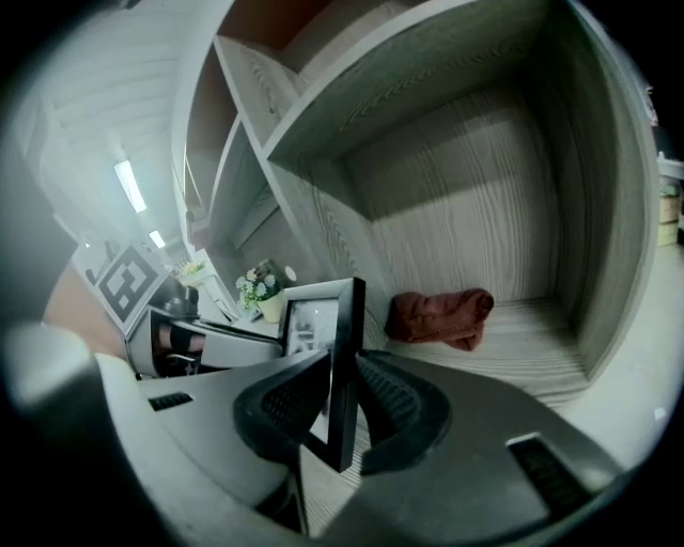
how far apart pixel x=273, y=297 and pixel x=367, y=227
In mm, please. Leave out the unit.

366

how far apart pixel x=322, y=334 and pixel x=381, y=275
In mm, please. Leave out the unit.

143

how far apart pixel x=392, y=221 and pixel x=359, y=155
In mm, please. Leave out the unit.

107

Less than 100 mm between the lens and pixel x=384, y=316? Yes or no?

No.

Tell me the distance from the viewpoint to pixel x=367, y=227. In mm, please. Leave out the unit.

231

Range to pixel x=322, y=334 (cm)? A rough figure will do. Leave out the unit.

13

